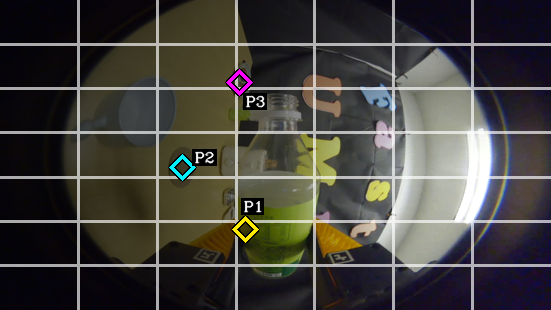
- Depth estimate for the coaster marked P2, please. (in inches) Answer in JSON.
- {"answer_in": 11.7}
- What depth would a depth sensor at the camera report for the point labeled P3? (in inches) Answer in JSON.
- {"answer_in": 21.7}
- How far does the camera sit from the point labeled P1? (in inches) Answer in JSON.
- {"answer_in": 3.9}
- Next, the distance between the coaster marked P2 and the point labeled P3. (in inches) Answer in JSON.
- {"answer_in": 19.0}
